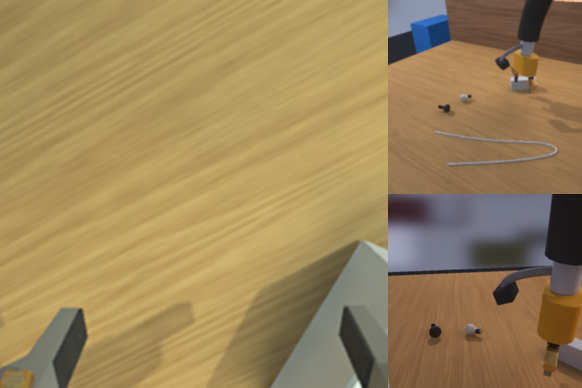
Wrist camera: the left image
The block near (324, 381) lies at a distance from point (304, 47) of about 128 millimeters.
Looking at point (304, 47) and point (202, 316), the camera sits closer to point (304, 47).
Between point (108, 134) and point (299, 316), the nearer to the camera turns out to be point (108, 134).
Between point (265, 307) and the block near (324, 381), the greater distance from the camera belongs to point (265, 307).
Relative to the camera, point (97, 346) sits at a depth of 172 millimeters.
